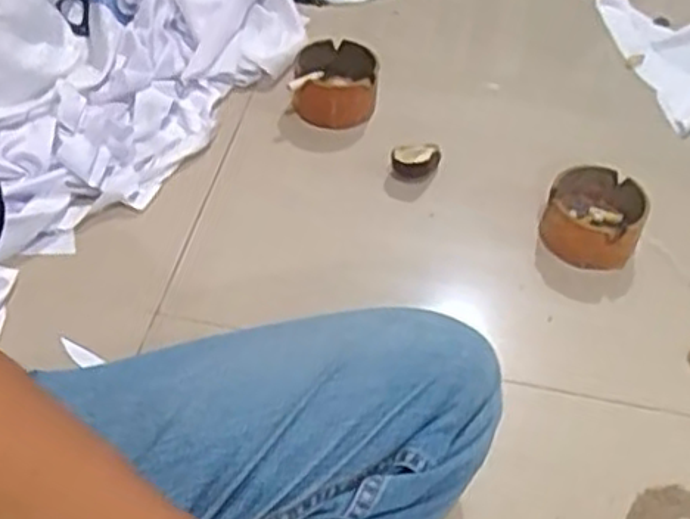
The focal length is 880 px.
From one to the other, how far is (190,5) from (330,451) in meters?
0.60

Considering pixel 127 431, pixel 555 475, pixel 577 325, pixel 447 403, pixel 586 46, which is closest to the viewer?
pixel 127 431

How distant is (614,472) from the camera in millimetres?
631

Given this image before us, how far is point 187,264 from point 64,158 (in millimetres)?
161

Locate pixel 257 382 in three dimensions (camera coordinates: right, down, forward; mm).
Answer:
(-51, 71, 504)

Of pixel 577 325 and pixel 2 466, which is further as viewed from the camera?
pixel 577 325

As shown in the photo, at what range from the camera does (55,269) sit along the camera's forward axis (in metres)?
0.75

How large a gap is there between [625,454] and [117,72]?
580 millimetres

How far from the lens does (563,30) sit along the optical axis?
1566mm

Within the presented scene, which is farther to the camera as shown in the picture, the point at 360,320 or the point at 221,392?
the point at 360,320

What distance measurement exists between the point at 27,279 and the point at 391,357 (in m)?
0.36

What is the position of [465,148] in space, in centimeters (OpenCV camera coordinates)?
(25.6, -23.7, 191.7)

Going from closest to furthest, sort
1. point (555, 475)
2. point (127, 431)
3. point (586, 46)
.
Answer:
point (127, 431) < point (555, 475) < point (586, 46)

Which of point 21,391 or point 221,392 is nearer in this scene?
point 21,391

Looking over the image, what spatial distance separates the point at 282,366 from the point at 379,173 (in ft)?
1.19

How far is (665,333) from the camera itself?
0.72 m

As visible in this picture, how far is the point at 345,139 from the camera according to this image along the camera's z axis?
888 millimetres

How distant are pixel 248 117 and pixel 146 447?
1.636ft

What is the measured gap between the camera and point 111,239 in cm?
76.7

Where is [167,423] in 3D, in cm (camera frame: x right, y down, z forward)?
(-9.8, 9.0, 47.4)

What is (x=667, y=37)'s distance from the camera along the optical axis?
41.11 inches

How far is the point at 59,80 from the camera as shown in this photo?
0.82 meters

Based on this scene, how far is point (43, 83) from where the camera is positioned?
821 mm
